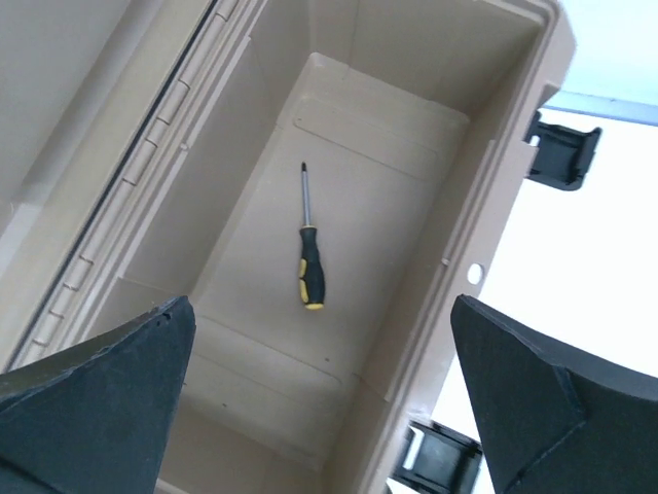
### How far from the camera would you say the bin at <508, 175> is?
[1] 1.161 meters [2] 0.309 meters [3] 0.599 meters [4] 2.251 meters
2

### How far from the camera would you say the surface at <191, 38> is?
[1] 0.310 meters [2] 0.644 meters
1

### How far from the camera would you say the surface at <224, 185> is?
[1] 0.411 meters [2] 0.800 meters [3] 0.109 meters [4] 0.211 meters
1

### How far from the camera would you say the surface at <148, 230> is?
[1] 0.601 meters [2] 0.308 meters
2

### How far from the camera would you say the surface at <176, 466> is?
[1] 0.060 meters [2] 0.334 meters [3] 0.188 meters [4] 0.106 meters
2

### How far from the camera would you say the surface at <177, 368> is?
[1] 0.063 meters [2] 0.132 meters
2

